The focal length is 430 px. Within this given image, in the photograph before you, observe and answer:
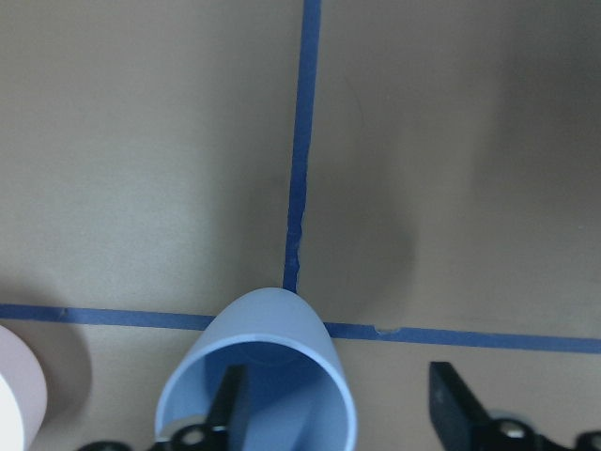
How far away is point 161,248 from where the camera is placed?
281 millimetres

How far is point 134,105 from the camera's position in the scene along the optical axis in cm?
26.8

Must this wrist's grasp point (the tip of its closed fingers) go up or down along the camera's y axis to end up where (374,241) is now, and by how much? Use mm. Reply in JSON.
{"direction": "up", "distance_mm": 47}

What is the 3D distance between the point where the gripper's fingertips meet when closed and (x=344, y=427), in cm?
3.7

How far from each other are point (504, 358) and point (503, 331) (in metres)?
0.020

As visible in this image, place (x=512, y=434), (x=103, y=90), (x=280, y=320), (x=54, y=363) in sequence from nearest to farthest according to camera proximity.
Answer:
(x=512, y=434) → (x=280, y=320) → (x=103, y=90) → (x=54, y=363)

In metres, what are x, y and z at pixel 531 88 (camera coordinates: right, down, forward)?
(0.140, -0.084, 0.268)

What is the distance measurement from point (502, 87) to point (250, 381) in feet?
0.775

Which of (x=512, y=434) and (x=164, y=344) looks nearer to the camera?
(x=512, y=434)

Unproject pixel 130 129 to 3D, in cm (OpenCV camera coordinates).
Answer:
(-10.8, -5.9, 27.0)

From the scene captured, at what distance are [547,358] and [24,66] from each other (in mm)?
386

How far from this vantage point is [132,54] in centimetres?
26.3

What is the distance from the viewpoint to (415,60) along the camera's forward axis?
265 mm

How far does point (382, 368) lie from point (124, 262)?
0.186m

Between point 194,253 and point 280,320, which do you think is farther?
point 194,253

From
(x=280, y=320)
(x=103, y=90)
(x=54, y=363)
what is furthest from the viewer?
(x=54, y=363)

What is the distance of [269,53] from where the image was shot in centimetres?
26.4

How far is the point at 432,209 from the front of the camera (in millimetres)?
279

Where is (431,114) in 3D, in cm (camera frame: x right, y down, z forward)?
(7.9, -6.9, 27.0)

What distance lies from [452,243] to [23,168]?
27.7 centimetres

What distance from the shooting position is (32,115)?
0.268m

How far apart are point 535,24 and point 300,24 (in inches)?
5.61

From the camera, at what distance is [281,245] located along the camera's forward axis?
0.924 ft

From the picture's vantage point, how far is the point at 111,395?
0.295 m

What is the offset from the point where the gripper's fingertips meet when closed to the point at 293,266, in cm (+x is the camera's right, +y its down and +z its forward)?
(-1.9, -3.1, 12.3)

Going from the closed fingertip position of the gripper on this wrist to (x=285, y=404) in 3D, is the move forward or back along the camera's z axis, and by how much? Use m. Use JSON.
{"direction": "forward", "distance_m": 0.079}
